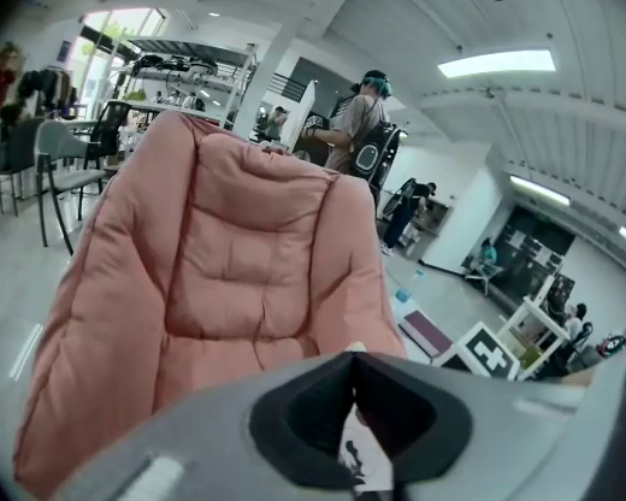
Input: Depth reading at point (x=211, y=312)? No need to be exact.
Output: Roughly 15 inches
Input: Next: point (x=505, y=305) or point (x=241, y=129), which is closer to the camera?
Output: Point (x=241, y=129)
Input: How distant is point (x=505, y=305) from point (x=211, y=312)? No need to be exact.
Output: Roughly 217 inches
